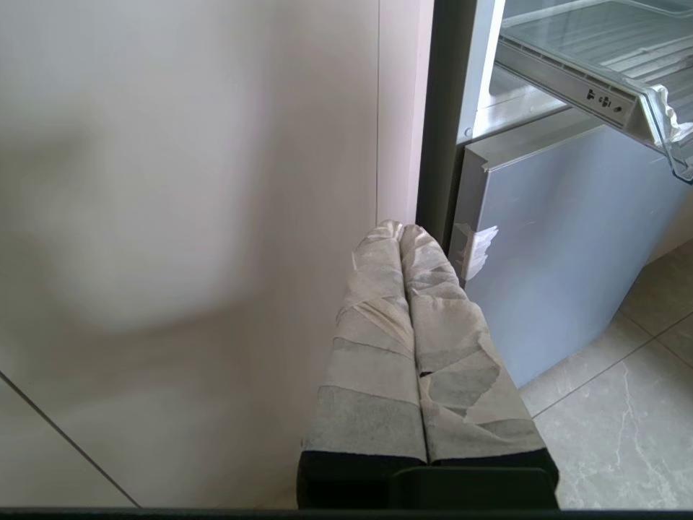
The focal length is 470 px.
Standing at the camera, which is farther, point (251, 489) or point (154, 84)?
point (251, 489)

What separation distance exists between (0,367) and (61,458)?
0.178m

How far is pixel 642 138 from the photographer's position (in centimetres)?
44.8

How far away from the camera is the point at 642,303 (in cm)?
135.8

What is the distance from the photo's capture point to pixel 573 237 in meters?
0.767

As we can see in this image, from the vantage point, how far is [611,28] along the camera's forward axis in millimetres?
665

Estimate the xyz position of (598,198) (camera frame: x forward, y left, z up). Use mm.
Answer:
(724, -394, 95)

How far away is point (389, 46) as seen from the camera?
0.462m

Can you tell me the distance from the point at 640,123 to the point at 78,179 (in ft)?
1.645

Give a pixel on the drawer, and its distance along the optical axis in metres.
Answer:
[616, 87], 0.442 metres

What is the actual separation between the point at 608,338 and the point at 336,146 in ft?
3.725

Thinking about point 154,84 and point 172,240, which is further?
point 172,240

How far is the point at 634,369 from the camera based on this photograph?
1219mm

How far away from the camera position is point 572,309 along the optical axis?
988mm

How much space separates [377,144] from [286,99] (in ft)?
0.437

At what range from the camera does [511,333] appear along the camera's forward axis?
89.0cm

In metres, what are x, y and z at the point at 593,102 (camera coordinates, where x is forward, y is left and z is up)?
(0.473, -0.253, 0.160)
